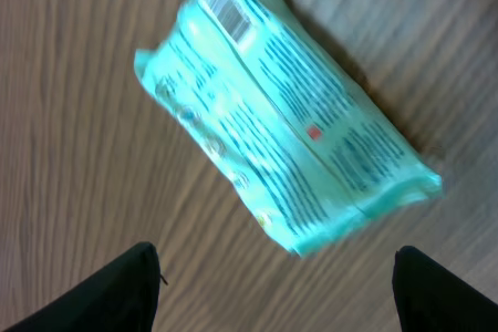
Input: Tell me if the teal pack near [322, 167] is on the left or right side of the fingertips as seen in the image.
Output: right
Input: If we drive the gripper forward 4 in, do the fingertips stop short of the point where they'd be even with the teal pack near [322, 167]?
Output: no
